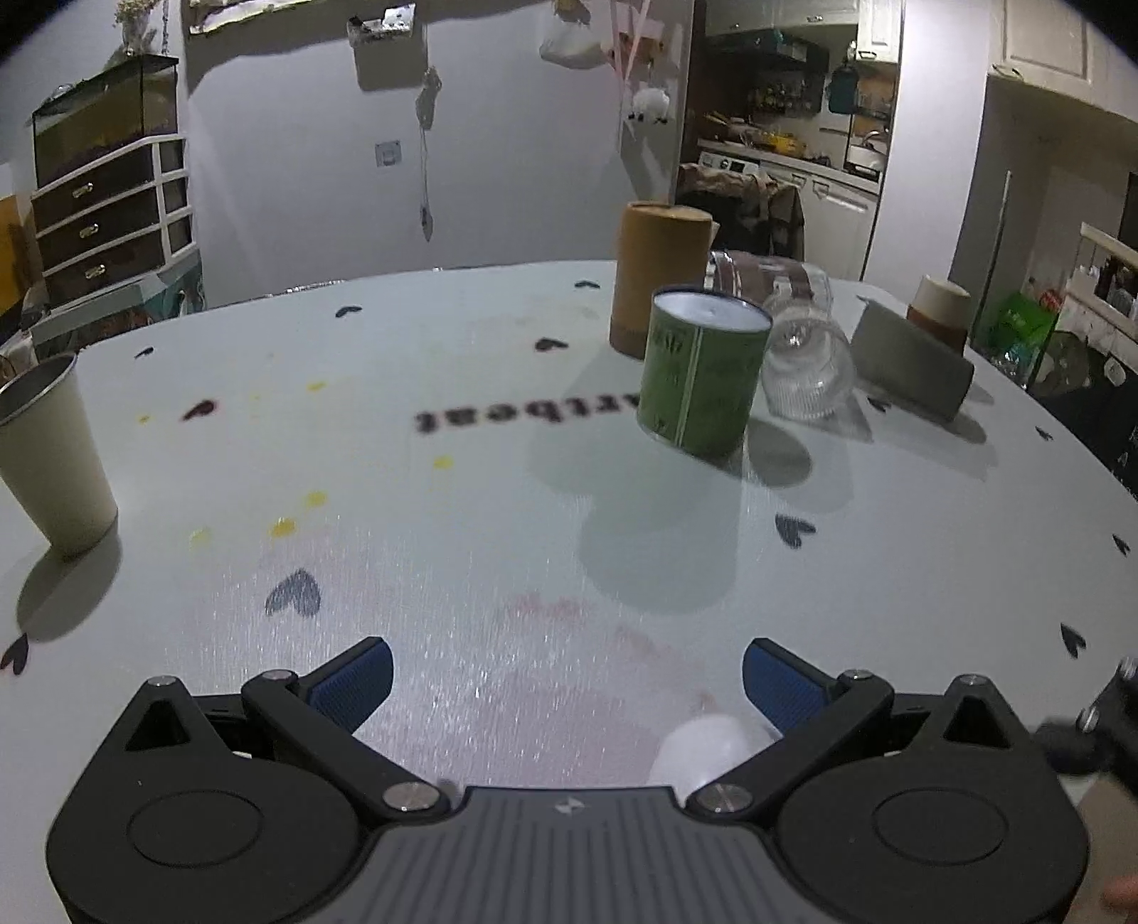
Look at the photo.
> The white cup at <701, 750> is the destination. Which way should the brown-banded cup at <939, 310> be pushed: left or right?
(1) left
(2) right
(1) left
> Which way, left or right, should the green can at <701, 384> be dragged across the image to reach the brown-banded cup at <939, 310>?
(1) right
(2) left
(1) right
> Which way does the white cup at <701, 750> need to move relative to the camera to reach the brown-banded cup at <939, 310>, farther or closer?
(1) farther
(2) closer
(1) farther
